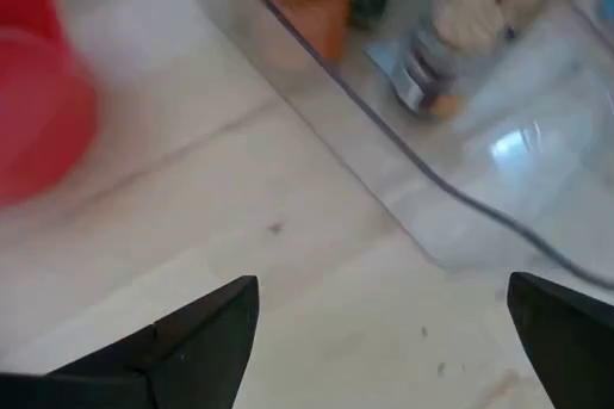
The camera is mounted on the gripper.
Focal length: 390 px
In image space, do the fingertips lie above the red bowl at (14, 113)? No
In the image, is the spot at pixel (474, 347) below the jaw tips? Yes
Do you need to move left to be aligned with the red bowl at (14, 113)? Yes
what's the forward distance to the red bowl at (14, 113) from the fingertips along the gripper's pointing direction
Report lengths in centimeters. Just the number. 10.0
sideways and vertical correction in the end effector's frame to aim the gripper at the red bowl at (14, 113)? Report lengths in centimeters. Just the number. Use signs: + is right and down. (-17.6, -3.9)
